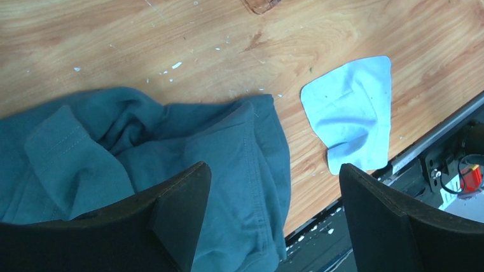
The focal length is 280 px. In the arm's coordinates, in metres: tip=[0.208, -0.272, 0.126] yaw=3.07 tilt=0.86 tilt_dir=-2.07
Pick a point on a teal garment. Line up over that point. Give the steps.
Teal garment: pixel (70, 170)
Spot straight below the gripper: (231, 145)
Error right in the image ≈ -0.107 m
Error up in the image ≈ -0.009 m
Image right, in the arm's axes = (cos(yaw), sin(yaw)) = (cos(3.07), sin(3.07)) = (-0.997, 0.072)
Image up, in the arm's axes = (-sin(yaw), cos(yaw)) = (-0.072, -0.997)
Move = error right · image right + error up · image up = -0.107 · (-0.997, 0.072) + (-0.009) · (-0.072, -0.997) = (0.107, 0.001) m
Goal = tip + move = (0.208, -0.272) + (0.107, 0.001) = (0.315, -0.271) m
Distance to move = √(0.107² + 0.001²) = 0.107 m
Lined up to begin with (within 0.02 m)? 0.107 ≥ 0.02, so no
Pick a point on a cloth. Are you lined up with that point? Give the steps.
Cloth: pixel (345, 98)
Spot straight below the gripper: (231, 145)
Error right in the image ≈ 0.138 m
Error up in the image ≈ 0.041 m
Image right, in the arm's axes = (cos(yaw), sin(yaw)) = (cos(3.07), sin(3.07)) = (-0.997, 0.072)
Image up, in the arm's axes = (-sin(yaw), cos(yaw)) = (-0.072, -0.997)
Move = error right · image right + error up · image up = 0.138 · (-0.997, 0.072) + 0.041 · (-0.072, -0.997) = (-0.141, -0.031) m
Goal = tip + move = (0.208, -0.272) + (-0.141, -0.031) = (0.067, -0.303) m
Distance to move = √((-0.141)² + (-0.031)²) = 0.144 m
Lined up (within 0.02 m)? 0.144 ≥ 0.02, so no
